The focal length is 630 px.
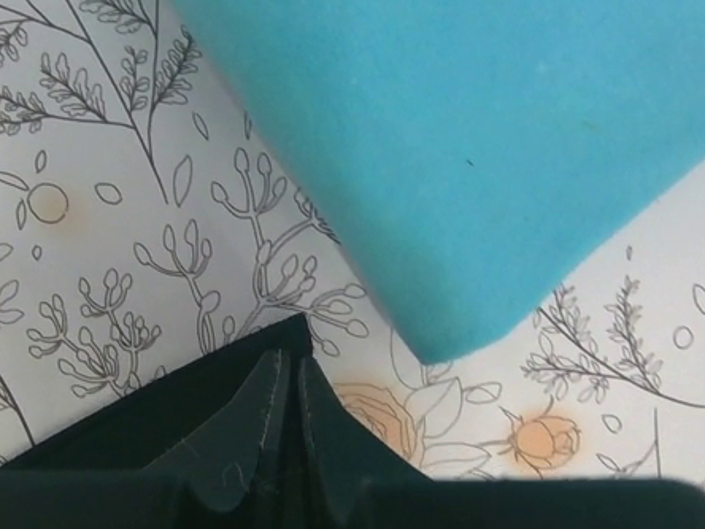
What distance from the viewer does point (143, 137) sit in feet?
0.458

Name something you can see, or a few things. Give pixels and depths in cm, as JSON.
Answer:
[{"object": "black t-shirt", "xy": [157, 420], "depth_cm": 15.0}, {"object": "folded teal t-shirt", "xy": [483, 99], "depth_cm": 12.5}]

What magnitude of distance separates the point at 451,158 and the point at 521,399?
78mm

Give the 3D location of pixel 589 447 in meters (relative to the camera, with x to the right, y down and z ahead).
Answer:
(0.066, 0.051, 0.179)

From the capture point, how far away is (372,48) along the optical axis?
0.389ft

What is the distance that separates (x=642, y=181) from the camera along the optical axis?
0.136 metres

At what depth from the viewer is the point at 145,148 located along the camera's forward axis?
5.51 inches

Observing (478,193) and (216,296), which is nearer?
(478,193)

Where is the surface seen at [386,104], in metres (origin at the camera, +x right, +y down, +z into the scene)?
(0.006, -0.030, 0.120)

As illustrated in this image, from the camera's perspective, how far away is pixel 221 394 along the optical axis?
152 mm

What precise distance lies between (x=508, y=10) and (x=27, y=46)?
101 mm

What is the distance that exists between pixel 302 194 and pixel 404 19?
47 millimetres

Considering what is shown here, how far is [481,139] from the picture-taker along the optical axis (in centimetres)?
12.6

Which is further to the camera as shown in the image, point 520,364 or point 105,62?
point 520,364

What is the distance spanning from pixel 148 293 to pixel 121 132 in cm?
3.8

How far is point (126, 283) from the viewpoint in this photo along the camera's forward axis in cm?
14.4

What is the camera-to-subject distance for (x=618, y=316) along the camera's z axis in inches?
6.82
